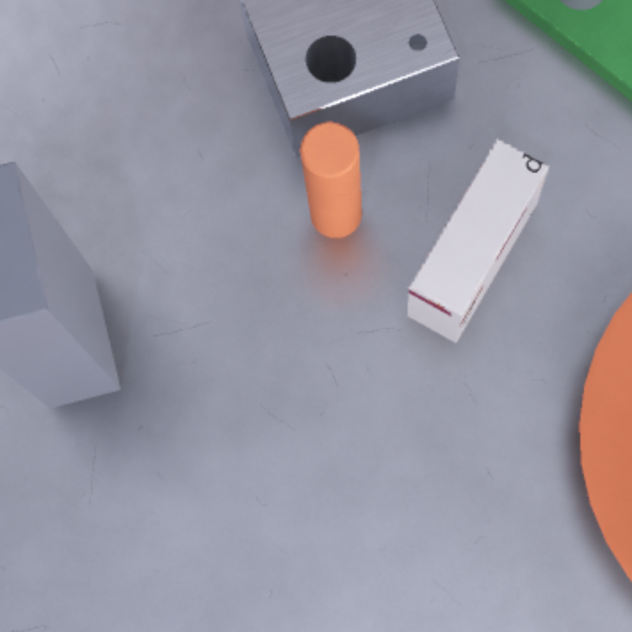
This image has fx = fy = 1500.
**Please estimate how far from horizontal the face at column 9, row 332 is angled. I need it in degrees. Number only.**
90

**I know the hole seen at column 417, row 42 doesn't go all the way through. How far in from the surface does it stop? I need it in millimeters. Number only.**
9

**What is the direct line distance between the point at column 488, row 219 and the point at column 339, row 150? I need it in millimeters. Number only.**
71

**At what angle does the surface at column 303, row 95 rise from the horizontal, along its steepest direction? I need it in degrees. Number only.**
0

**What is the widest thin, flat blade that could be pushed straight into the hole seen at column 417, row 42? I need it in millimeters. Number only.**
8

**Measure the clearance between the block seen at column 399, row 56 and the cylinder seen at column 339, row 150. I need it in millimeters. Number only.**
20

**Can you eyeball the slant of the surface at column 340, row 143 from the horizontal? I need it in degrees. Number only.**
0

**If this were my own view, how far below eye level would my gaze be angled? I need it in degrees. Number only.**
76

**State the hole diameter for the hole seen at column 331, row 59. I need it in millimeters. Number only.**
22

